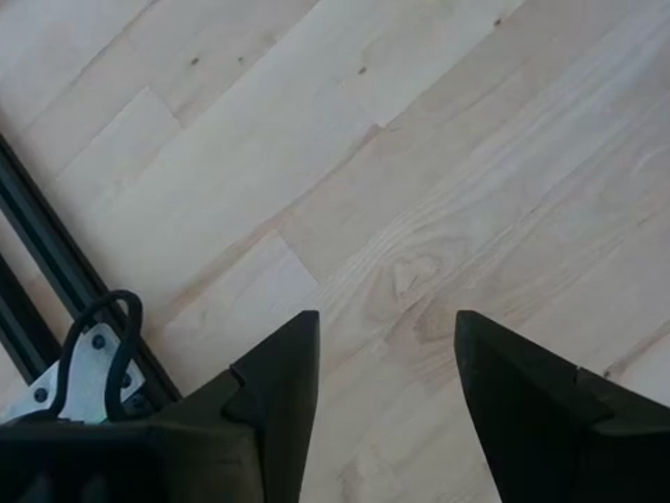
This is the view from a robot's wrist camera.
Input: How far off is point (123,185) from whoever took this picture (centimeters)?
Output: about 31.8 centimeters
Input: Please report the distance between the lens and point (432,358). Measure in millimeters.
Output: about 261 millimeters
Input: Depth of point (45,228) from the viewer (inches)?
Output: about 12.2 inches
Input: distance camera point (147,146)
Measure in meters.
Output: about 0.316 meters
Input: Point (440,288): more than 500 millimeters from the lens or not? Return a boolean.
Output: false
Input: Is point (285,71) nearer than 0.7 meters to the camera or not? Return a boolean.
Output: true
